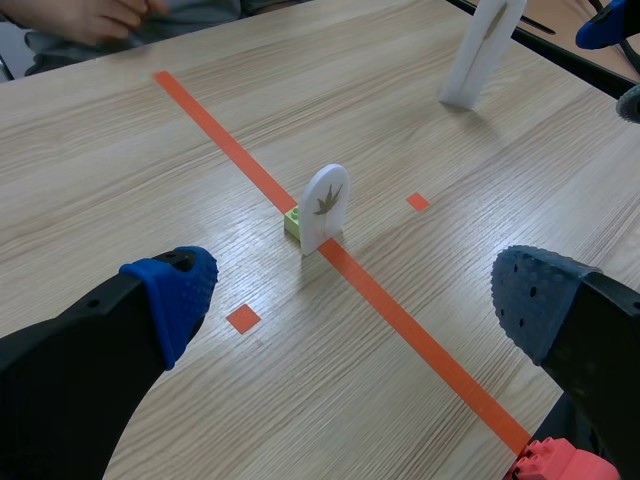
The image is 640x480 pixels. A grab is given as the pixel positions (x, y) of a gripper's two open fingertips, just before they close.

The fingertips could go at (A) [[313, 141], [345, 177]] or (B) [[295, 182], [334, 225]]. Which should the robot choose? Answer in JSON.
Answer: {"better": "B", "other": "misses"}

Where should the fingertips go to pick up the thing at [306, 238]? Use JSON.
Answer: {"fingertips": [[287, 219], [352, 176]]}

